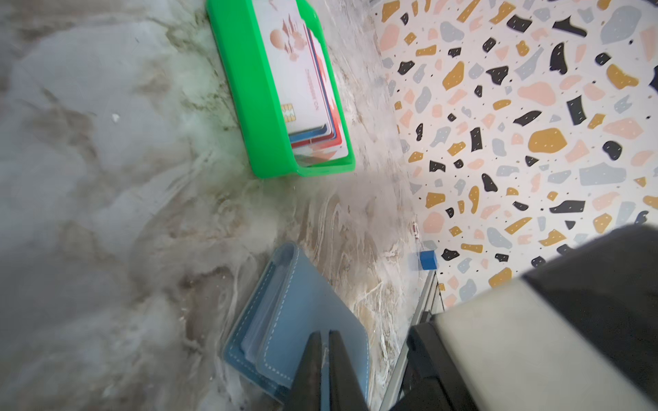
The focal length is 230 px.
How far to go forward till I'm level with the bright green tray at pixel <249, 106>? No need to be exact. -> 0.09 metres
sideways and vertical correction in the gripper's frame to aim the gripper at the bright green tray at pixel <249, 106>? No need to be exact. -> 0.05 metres left; 0.08 metres up
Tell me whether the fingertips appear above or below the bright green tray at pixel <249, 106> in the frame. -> below
